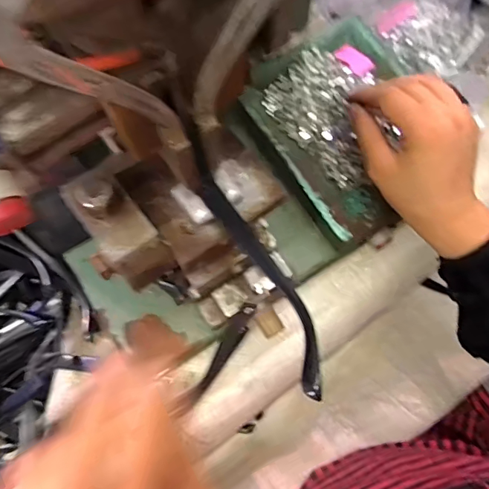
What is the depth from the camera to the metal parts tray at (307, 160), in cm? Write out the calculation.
Edge pixels: (340, 22), (340, 251)
True size across the line of sight ≈ 22.9 cm
Size in pixels = 251 - 22 = 229 px
Focal length ≈ 450 px
Distance = focal length · true size / size in pixels = 450 · 22.9 / 229 = 45.0 cm
